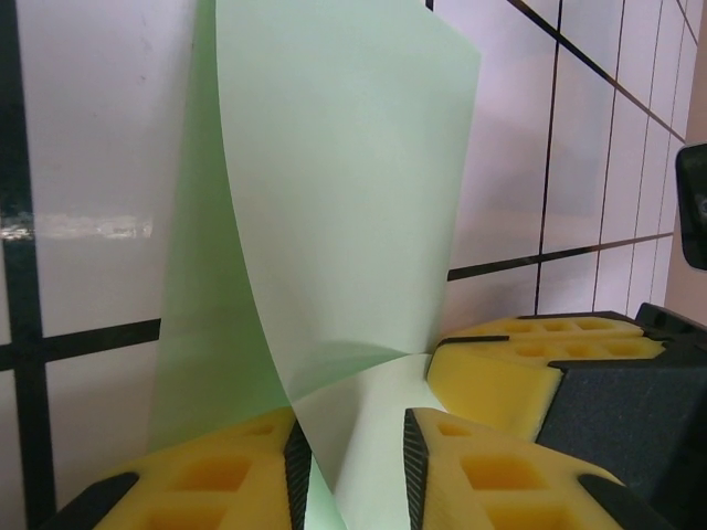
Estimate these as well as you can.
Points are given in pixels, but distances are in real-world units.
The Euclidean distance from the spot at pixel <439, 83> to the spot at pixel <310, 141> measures 0.06 meters.
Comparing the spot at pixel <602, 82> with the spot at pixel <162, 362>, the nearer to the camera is the spot at pixel <162, 362>.
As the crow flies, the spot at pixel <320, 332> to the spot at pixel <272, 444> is 0.04 meters.
